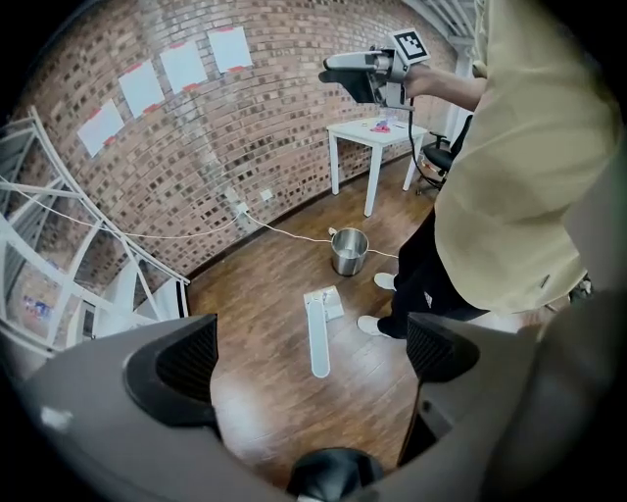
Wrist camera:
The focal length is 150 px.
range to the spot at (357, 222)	140.6 centimeters
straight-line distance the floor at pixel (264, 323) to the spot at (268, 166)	120.8 centimeters
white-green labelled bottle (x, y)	not in view
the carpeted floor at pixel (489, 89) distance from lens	not visible
